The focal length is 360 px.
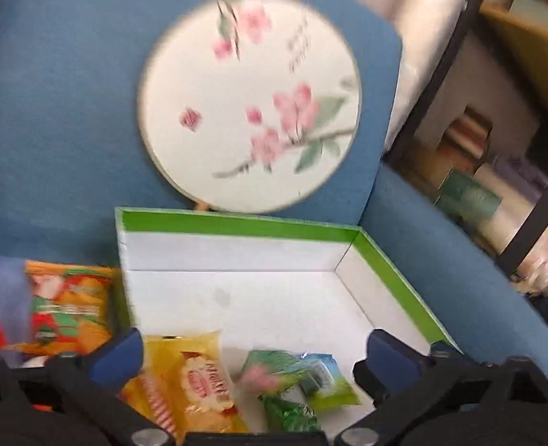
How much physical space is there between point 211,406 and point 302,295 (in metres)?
0.21

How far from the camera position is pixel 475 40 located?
1.628 ft

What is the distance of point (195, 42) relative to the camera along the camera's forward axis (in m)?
0.25

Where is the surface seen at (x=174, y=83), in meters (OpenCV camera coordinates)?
(-0.077, -0.112, 0.262)

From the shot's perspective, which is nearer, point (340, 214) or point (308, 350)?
point (308, 350)

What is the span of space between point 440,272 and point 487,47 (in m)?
0.47

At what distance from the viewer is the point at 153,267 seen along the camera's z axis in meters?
0.31

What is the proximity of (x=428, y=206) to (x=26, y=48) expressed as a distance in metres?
0.46

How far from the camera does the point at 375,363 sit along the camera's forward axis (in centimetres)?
12.1

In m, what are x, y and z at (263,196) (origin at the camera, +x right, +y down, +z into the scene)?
(-0.010, -0.026, 0.340)

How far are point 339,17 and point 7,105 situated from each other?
1.090ft

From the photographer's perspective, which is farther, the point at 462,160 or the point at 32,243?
the point at 462,160

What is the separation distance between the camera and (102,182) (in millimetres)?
279

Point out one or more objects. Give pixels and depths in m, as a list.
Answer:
- round floral fan [250,102]: 0.292 m
- green-rimmed white box [254,220]: 0.339 m
- yellow snack packet [197,384]: 0.194 m
- green packet [288,414]: 0.206 m
- blue-and-green packet [324,375]: 0.241 m

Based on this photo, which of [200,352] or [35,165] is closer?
[200,352]

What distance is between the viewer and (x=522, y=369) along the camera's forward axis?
0.248ft

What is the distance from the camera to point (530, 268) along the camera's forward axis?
1.699ft

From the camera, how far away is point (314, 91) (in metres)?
0.31
